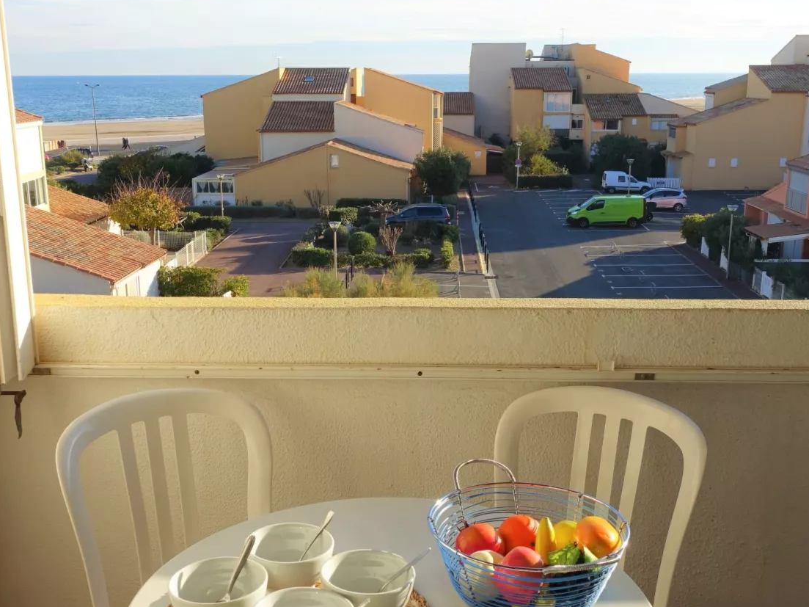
depth of the blue wire fruit basket Answer: 155 cm
